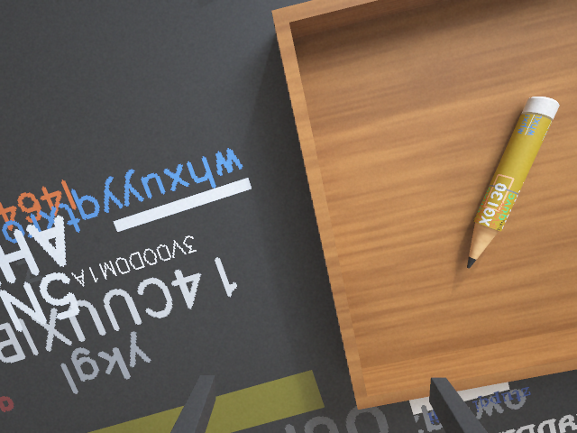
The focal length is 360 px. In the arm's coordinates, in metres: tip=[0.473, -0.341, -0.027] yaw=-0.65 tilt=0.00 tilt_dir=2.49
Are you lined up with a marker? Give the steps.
Marker: at (511, 172)
Where the gripper would land: (313, 308)
Gap right in the picture ≈ 0.092 m
Gap up in the picture ≈ 0.075 m
Picture right, in the arm's axes = (cos(yaw), sin(yaw)) = (cos(-0.65), sin(-0.65)) = (0.796, -0.605)
Picture up, in the arm's axes = (-sin(yaw), cos(yaw)) = (0.605, 0.796)
Move = gap right * picture right + gap up * picture up = 0.092 * (0.796, -0.605) + 0.075 * (0.605, 0.796) = (0.119, 0.004) m
Goal = tip + move = (0.473, -0.341) + (0.119, 0.004) = (0.592, -0.337) m
Distance to move = sqrt(0.119^2 + 0.004^2) = 0.119 m
Lined up (within 0.02 m)? 0.119 >= 0.02, so no
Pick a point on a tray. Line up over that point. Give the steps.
Tray: at (426, 179)
Where the gripper would land: (313, 308)
Gap right in the picture ≈ 0.057 m
Gap up in the picture ≈ 0.071 m
Picture right, in the arm's axes = (cos(yaw), sin(yaw)) = (cos(-0.65), sin(-0.65)) = (0.796, -0.605)
Picture up, in the arm's axes = (-sin(yaw), cos(yaw)) = (0.605, 0.796)
Move = gap right * picture right + gap up * picture up = 0.057 * (0.796, -0.605) + 0.071 * (0.605, 0.796) = (0.088, 0.022) m
Goal = tip + move = (0.473, -0.341) + (0.088, 0.022) = (0.561, -0.319) m
Distance to move = sqrt(0.088^2 + 0.022^2) = 0.091 m
Lined up to begin with (within 0.02 m)? 0.091 >= 0.02, so no
